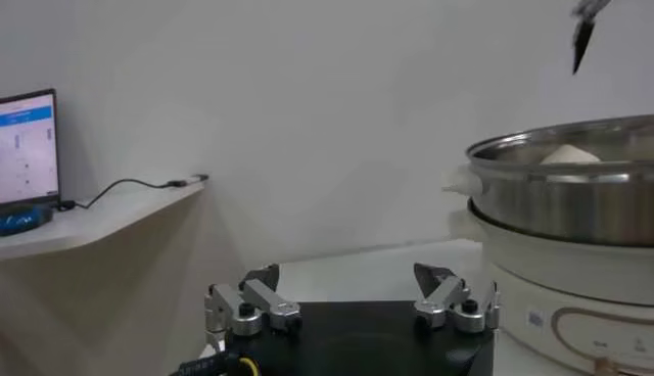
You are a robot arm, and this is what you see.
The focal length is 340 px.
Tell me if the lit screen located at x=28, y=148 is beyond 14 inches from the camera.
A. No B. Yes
B. Yes
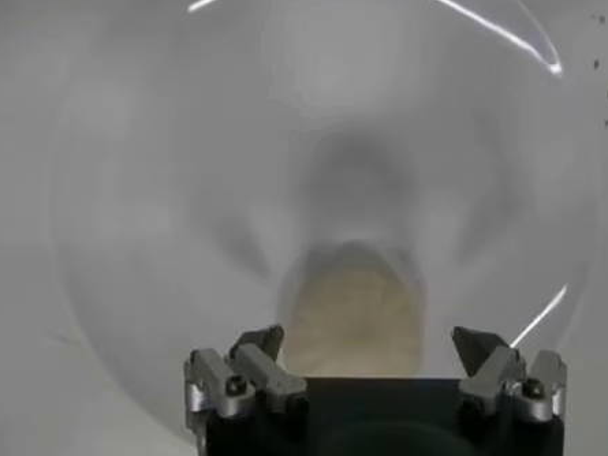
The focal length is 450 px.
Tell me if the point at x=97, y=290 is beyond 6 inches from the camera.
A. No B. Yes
B. Yes
